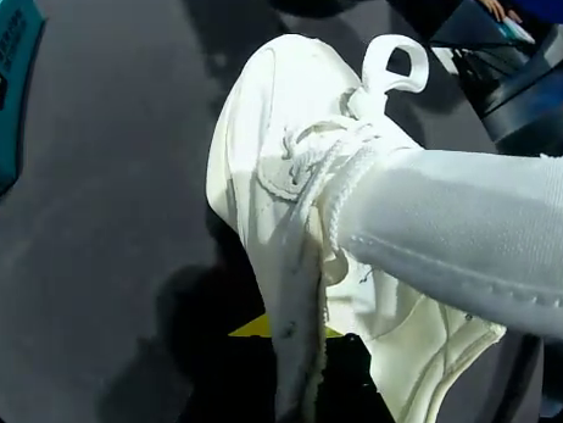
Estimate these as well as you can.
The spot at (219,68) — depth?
24 cm
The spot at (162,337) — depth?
18 cm
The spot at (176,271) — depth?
19 cm
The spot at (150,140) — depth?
21 cm
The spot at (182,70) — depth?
23 cm
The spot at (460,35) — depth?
70 cm
